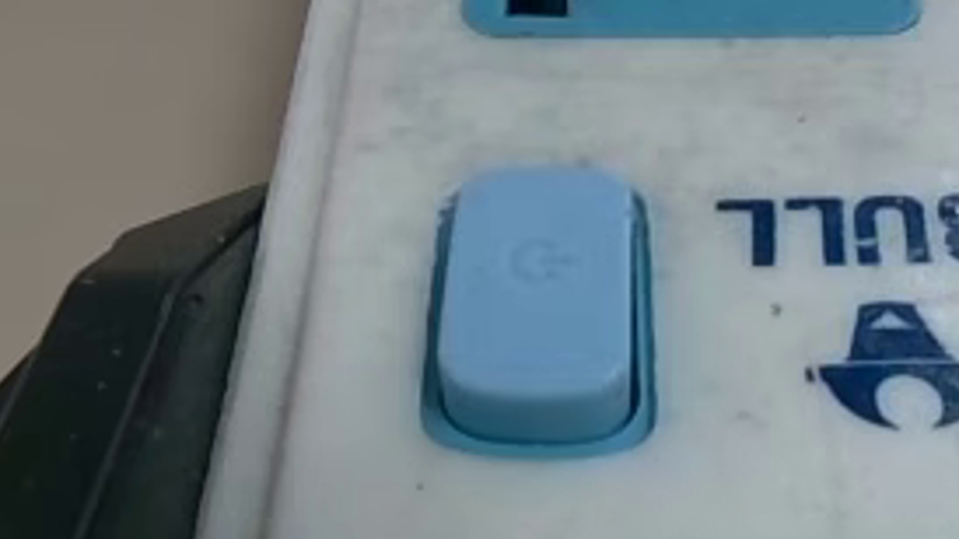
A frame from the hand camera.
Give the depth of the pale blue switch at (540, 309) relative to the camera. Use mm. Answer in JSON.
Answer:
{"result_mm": 76}
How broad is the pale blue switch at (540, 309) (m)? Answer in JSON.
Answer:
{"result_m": 0.012}
